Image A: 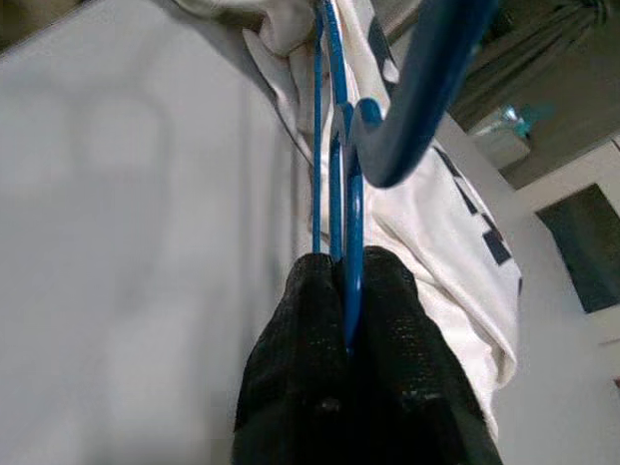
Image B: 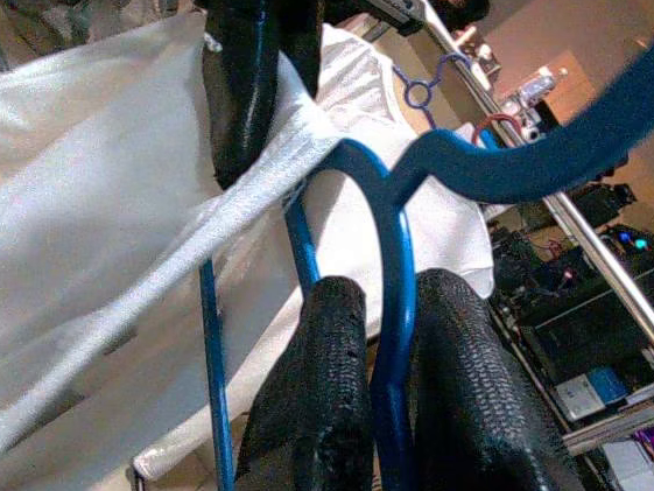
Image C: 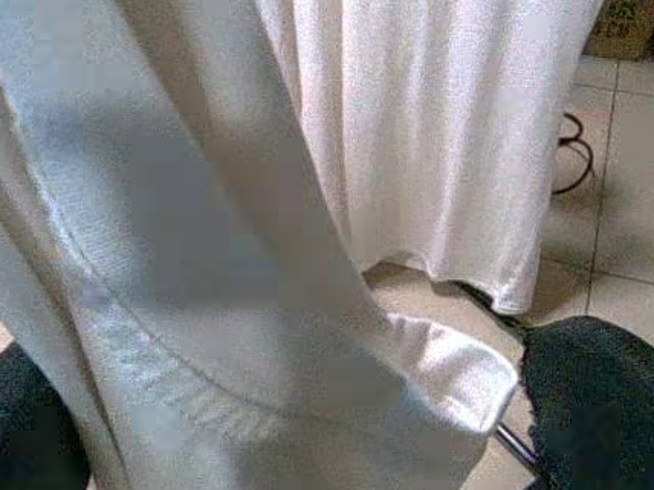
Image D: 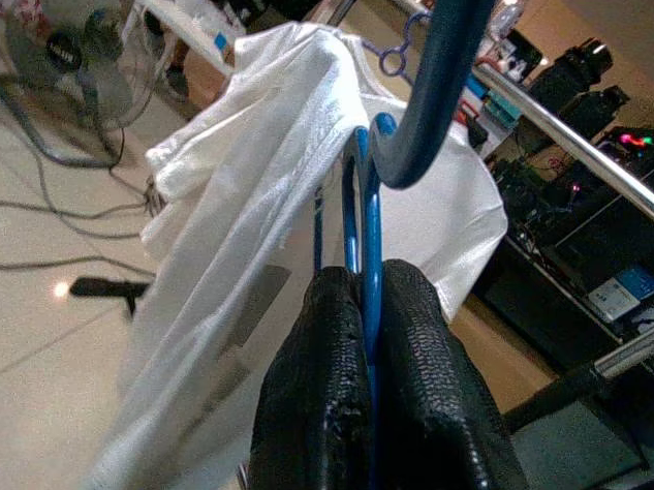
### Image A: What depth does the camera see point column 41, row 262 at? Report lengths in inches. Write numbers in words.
five inches

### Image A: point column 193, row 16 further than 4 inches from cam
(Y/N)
Y

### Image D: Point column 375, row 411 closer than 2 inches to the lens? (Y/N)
N

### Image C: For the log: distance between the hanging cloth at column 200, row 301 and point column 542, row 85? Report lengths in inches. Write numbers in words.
twenty-six inches

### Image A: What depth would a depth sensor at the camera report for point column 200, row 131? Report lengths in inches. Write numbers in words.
eight inches

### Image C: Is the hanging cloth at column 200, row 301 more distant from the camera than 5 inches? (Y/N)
N

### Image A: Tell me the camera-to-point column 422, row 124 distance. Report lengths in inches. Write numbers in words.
two inches

